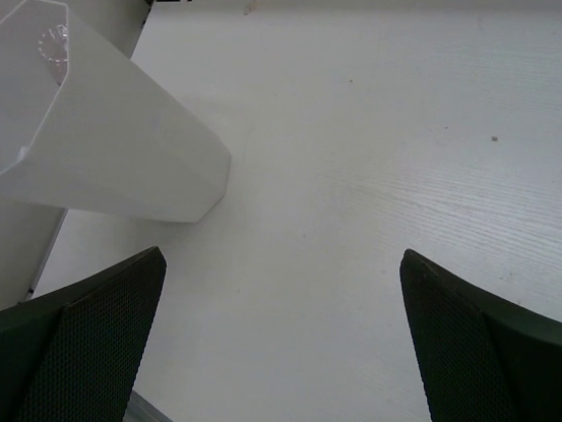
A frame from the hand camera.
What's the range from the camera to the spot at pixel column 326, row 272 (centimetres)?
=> 49.9 cm
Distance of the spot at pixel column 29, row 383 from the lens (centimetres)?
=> 7.8 cm
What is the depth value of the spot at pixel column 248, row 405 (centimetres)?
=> 50.8 cm
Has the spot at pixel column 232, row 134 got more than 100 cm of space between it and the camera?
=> no
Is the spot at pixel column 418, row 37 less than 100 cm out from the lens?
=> yes
